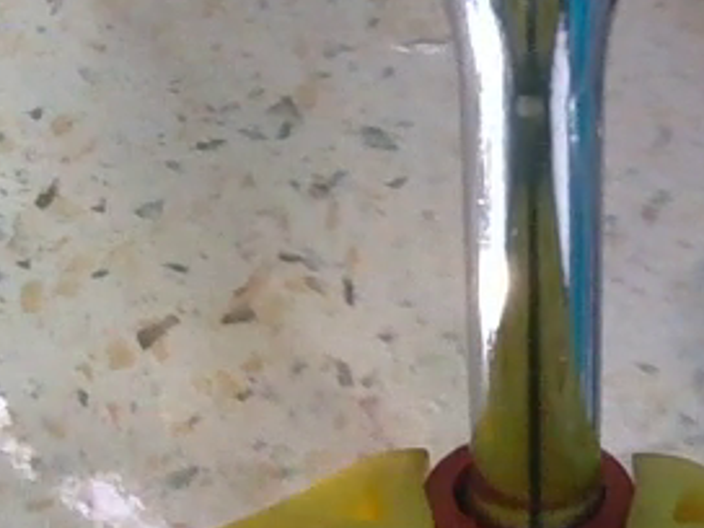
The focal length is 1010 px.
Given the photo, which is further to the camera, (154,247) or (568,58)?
(154,247)

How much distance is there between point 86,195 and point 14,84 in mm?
13

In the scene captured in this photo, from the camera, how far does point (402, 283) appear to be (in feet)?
0.377

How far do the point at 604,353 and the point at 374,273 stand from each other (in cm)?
3.1

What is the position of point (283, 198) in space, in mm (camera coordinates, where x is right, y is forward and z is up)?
(-7, 110, 7)

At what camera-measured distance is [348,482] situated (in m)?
0.087

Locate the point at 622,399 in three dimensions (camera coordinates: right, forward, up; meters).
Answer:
(0.033, 0.124, -0.017)

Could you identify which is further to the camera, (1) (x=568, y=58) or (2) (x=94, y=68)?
(2) (x=94, y=68)

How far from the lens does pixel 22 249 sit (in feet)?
0.355

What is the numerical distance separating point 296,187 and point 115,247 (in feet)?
0.063

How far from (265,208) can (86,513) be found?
39 millimetres

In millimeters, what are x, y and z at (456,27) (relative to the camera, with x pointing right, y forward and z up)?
(7, 70, 17)

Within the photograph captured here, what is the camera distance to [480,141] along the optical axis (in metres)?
0.071

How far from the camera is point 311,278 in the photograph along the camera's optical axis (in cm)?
11.3

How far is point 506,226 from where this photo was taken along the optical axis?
0.072 metres

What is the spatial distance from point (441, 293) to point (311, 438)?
0.022 m

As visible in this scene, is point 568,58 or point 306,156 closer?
point 568,58

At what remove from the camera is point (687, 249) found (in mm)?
118

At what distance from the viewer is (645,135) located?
11.3cm

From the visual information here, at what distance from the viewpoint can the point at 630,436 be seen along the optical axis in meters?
0.126
